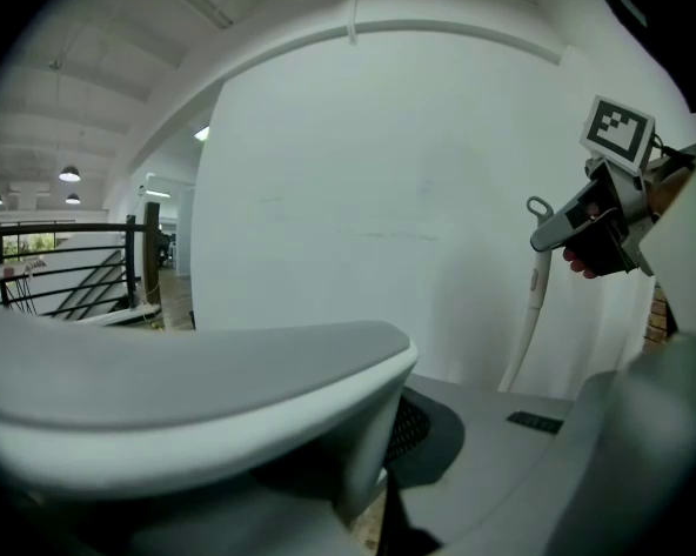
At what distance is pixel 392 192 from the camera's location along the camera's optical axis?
0.592 m

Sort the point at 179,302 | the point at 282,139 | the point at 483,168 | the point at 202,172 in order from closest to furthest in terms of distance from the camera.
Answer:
the point at 483,168 < the point at 282,139 < the point at 202,172 < the point at 179,302

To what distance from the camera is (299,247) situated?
2.321 feet

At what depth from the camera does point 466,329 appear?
569 millimetres

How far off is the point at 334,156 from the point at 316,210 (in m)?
0.234

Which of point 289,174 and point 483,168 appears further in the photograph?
point 289,174

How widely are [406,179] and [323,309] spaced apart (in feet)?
1.925

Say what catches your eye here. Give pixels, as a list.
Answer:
- dustpan handle (536, 287)

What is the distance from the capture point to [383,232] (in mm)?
616

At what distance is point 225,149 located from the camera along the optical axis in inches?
30.38

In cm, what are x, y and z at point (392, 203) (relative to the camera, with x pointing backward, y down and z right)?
(-59.7, -26.4, 15.8)

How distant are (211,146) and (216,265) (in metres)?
0.793

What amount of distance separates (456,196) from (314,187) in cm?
53.6

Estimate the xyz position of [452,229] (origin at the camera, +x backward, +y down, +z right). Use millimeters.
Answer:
(-554, -166, 359)

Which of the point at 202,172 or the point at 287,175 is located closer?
the point at 287,175

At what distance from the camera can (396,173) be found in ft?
1.898

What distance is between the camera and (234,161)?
759 millimetres

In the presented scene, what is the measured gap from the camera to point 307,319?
28.75 inches
